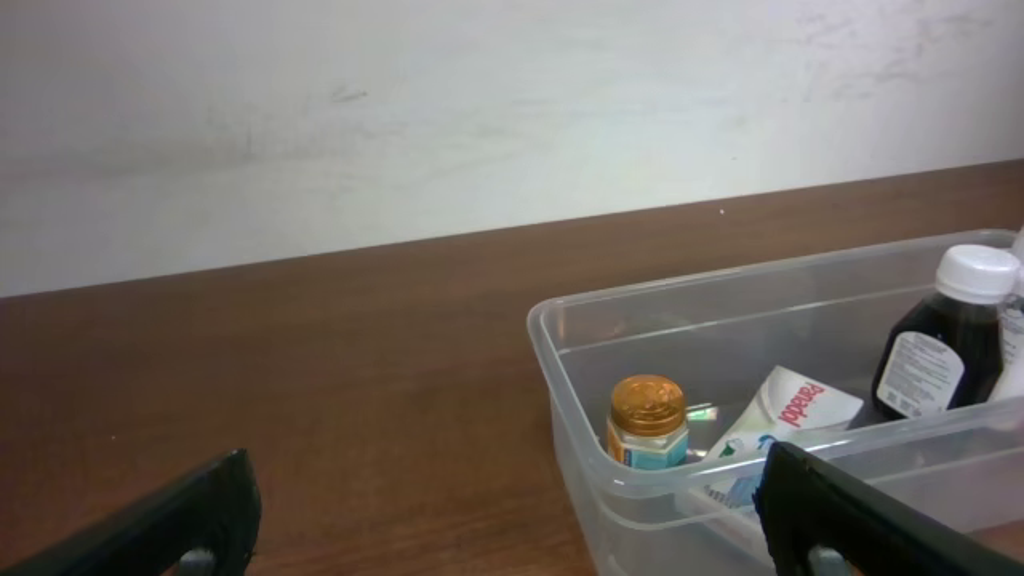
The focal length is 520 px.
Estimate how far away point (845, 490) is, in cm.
7.4
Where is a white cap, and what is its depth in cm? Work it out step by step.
Position in the image: (976, 279)
Edges: (970, 301), (984, 247)
Span in pixels = √((984 − 970)² + (301 − 247)²) = 56 px
Real span ≈ 2.9 cm
Depth = focal length × real span / span in pixels = 520 × 2.9 / 56 = 26.9 cm
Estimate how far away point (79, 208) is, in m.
0.533
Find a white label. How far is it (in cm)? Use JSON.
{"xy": [922, 373], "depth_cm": 29.8}
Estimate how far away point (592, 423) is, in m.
0.333
